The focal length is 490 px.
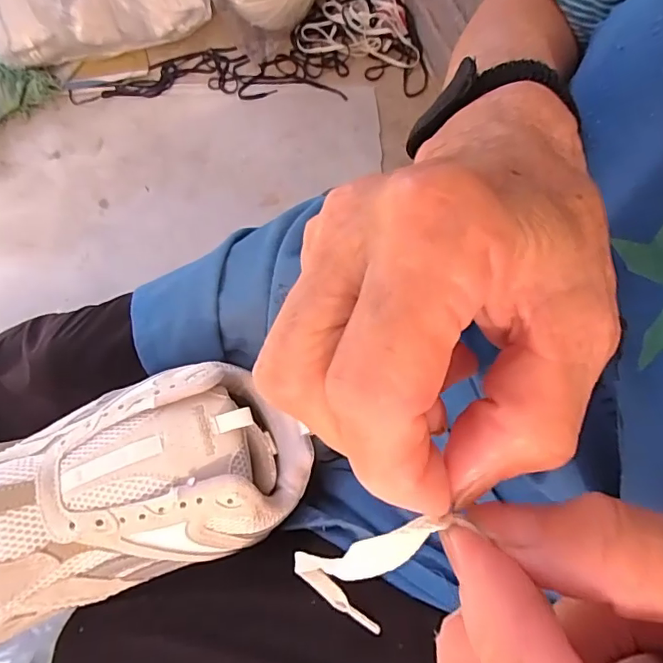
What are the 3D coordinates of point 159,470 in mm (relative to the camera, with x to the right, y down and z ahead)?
(-99, 77, 283)

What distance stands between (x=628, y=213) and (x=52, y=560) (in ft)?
1.089

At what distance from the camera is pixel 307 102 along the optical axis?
0.873 meters

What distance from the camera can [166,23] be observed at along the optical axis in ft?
2.793

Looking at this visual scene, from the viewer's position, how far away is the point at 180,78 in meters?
0.885

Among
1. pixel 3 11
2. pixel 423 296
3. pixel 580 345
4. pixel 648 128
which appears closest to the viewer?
pixel 423 296

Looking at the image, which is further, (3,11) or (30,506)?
(3,11)

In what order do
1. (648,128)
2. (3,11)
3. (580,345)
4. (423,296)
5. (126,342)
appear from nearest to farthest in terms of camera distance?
1. (423,296)
2. (580,345)
3. (648,128)
4. (126,342)
5. (3,11)

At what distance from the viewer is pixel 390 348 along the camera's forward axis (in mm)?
96

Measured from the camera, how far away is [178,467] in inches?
11.26

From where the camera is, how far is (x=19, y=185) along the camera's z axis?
0.794 metres

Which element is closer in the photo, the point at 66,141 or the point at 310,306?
the point at 310,306

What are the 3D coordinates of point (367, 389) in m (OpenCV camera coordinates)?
(0.006, 0.010, 0.097)

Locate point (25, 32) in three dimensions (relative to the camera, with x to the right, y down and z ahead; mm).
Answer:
(-560, -545, 778)

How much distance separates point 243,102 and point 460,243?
2.903ft

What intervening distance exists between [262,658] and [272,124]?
0.800 m

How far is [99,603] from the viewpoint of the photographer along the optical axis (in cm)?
30.6

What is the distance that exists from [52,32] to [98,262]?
456 mm

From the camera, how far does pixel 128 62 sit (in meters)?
0.908

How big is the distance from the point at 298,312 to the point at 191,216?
2.386 ft

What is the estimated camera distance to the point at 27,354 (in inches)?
15.36

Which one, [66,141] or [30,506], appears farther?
[66,141]

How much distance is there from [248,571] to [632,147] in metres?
0.293
